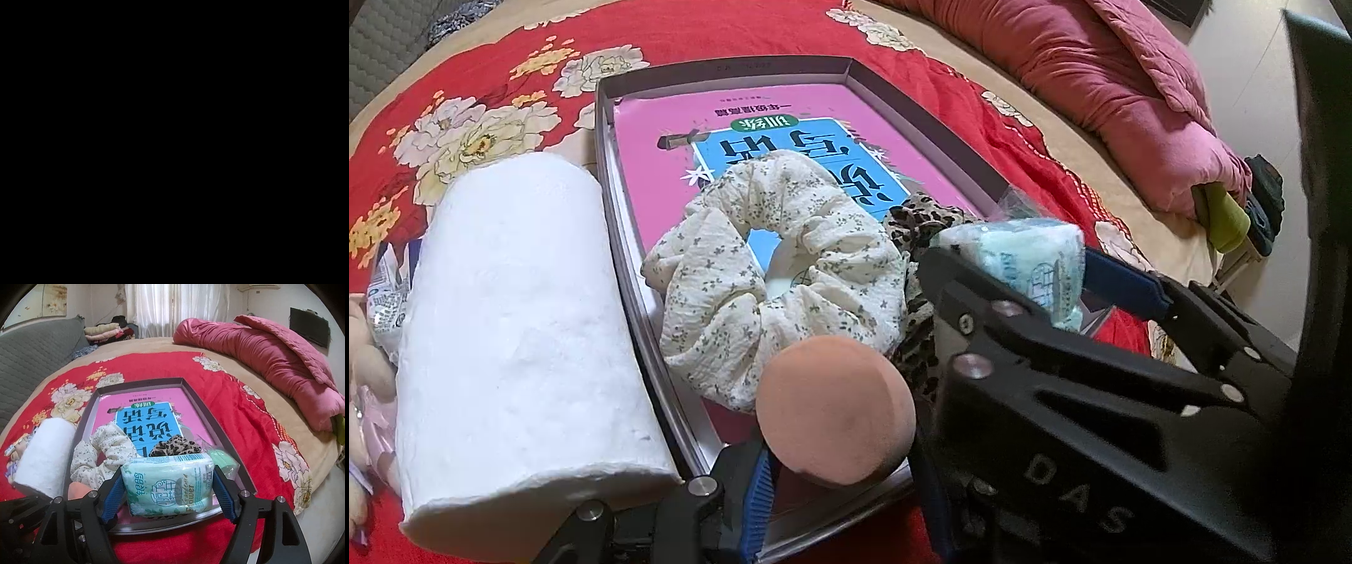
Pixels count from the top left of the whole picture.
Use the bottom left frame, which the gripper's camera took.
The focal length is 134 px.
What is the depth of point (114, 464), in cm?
12.8
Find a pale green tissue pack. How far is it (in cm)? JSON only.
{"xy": [169, 483], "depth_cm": 9.6}
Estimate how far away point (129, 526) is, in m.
0.12
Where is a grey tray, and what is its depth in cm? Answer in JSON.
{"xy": [195, 398], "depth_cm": 26.9}
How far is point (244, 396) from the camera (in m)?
0.31
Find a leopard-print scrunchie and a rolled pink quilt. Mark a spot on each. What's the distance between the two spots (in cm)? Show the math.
Leopard-print scrunchie: at (174, 447), depth ≈ 16.9 cm
Rolled pink quilt: at (269, 355), depth ≈ 37.8 cm
Offset across the image ≈ 54.5 cm
Depth offset = 37.8 − 16.9 = 20.9 cm
Distance = √(offset across the image² + depth offset²) = √(54.5² + 20.9²) = 58.4 cm
